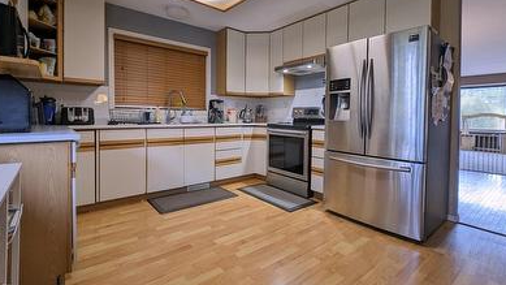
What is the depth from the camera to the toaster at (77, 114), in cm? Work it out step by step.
Edge pixels: (59, 115), (94, 115)
Physical size parallel to the image plane ~ 35.9 cm
Size in the image = 94 - 59 = 35 px
Focal length ~ 250 px
Depth = focal length * physical size / size in the image = 250 * 35.9 / 35 = 256.4 cm
